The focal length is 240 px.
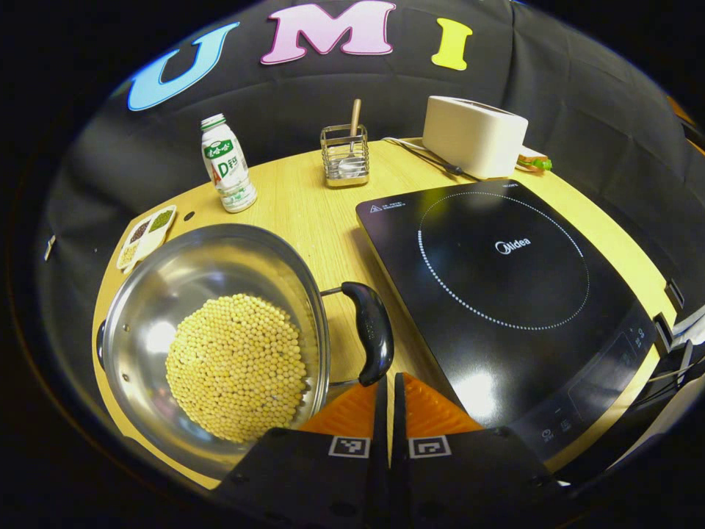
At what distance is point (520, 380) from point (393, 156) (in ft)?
1.66

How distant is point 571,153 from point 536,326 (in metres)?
0.98

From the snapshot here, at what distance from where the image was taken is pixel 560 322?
0.439 ft

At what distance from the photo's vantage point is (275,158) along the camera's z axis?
0.58 meters

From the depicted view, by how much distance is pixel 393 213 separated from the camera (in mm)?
242

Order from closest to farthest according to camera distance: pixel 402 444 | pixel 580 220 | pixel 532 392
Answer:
pixel 402 444
pixel 532 392
pixel 580 220

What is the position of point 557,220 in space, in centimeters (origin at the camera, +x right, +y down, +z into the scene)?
(25.8, -6.7, 21.1)

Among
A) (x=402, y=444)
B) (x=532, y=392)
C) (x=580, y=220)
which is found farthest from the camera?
(x=580, y=220)

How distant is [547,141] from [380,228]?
84.0cm

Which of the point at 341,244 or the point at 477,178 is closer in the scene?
the point at 341,244

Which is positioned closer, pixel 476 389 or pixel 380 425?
pixel 380 425

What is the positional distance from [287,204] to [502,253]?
32.6 cm

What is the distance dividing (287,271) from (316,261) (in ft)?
0.27

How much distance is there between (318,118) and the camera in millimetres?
522

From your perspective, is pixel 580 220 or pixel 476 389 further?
pixel 580 220

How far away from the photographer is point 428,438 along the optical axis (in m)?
0.06

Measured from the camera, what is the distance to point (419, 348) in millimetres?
189

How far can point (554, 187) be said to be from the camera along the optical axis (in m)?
0.35

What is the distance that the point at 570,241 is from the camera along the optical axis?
0.19m

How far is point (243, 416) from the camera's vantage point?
152 millimetres

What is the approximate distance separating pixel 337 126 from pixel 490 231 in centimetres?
34.7

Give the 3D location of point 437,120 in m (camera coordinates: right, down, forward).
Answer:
(0.160, -0.344, 0.378)

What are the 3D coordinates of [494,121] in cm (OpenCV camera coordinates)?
(21.1, -26.4, 25.6)
